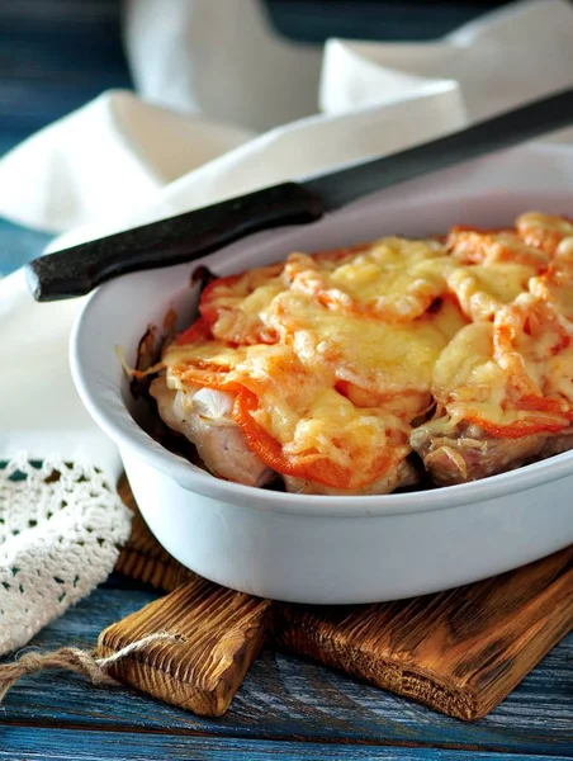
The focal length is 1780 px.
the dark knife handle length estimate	0.110 meters
